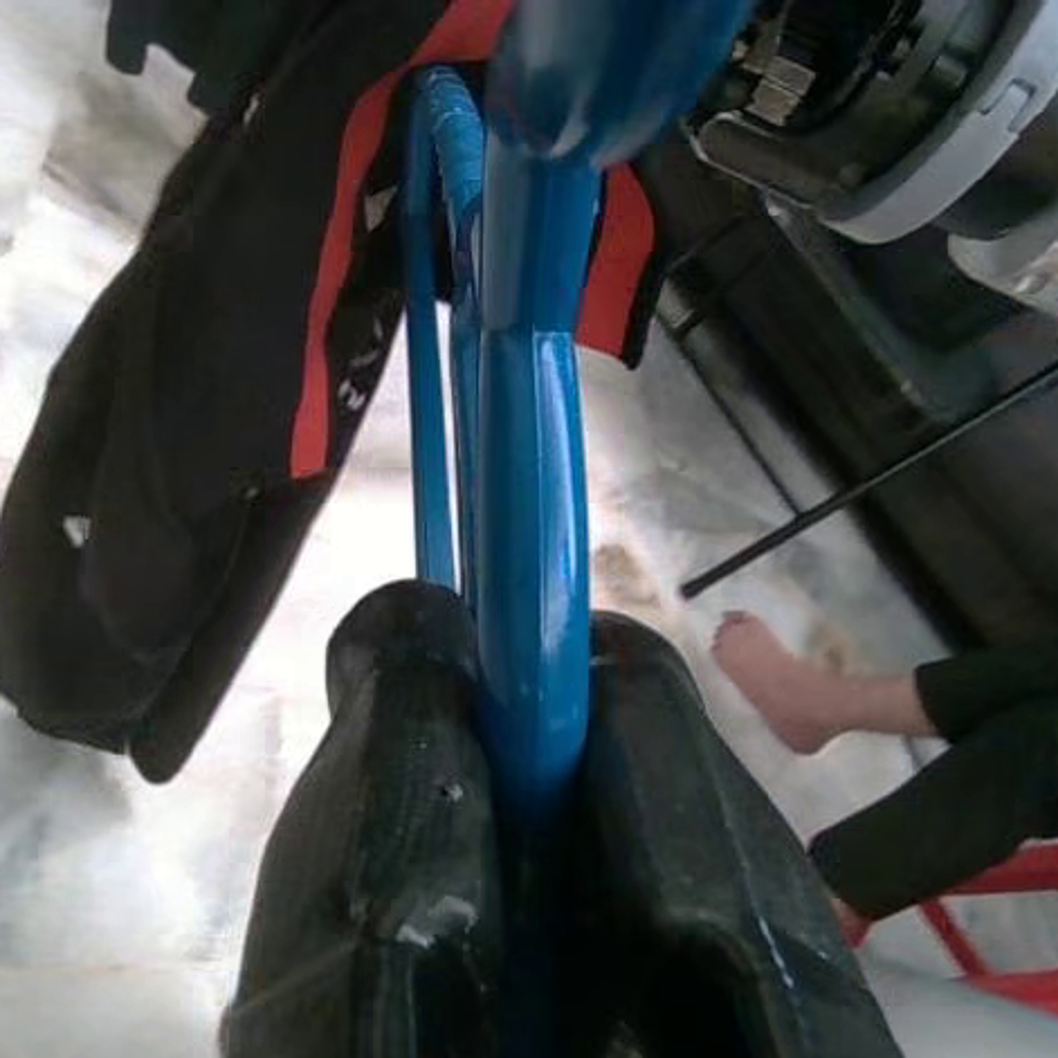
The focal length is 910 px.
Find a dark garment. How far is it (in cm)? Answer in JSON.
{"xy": [1029, 717], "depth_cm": 85.8}
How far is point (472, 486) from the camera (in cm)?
7.2
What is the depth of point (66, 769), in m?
0.77
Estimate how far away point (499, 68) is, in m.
0.06
